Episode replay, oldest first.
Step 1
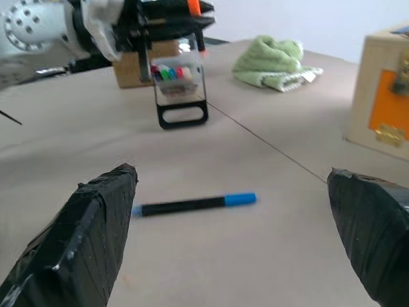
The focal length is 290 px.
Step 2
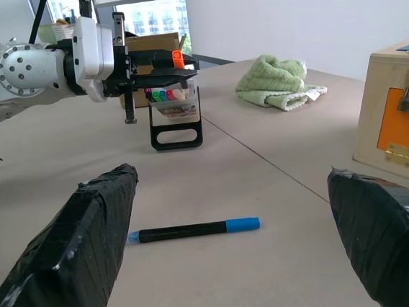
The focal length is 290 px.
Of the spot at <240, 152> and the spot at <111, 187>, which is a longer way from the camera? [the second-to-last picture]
the spot at <240, 152>

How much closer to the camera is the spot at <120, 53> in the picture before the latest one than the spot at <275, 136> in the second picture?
0.130 m

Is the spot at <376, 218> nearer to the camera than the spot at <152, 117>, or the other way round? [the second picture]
the spot at <376, 218>

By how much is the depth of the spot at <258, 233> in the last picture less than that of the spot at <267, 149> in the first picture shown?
0.110 m

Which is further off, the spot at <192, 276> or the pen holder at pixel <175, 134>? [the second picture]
the pen holder at pixel <175, 134>

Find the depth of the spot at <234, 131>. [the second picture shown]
roughly 0.476 m

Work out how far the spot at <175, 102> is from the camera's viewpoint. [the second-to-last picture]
roughly 0.449 m

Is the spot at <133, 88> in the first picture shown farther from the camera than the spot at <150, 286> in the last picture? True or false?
true

